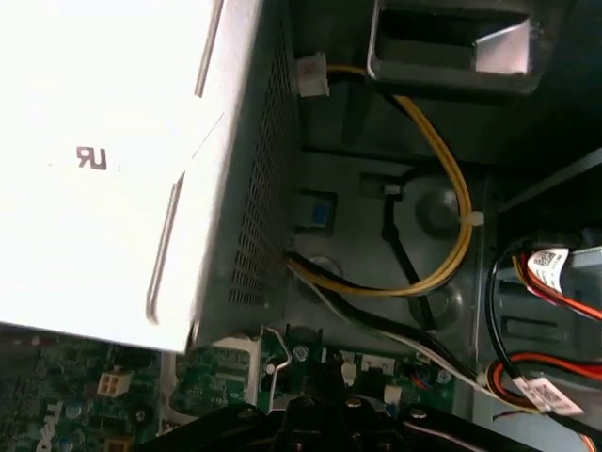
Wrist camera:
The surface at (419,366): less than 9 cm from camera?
No
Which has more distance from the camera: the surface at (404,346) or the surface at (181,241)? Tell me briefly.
The surface at (404,346), it's more distant.
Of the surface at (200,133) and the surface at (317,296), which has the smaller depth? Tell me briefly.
The surface at (200,133), by the look of it.
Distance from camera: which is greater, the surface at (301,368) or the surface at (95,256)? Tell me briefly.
The more distant is the surface at (301,368).
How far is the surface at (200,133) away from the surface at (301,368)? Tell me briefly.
15 cm
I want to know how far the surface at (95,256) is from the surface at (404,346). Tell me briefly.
Somewhere around 17 cm.
